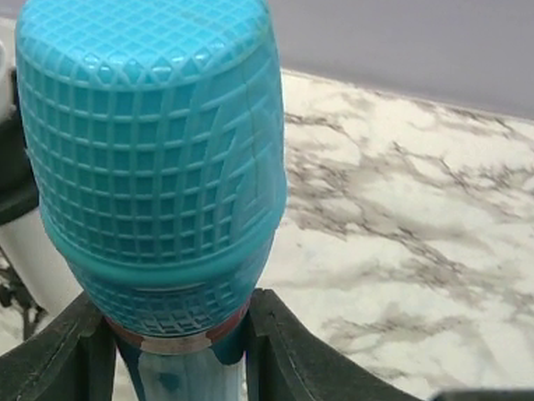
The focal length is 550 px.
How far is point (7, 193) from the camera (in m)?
0.253
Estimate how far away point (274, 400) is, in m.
0.087
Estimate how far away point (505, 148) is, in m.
0.606
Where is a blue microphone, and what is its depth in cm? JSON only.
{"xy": [150, 84], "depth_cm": 6.6}
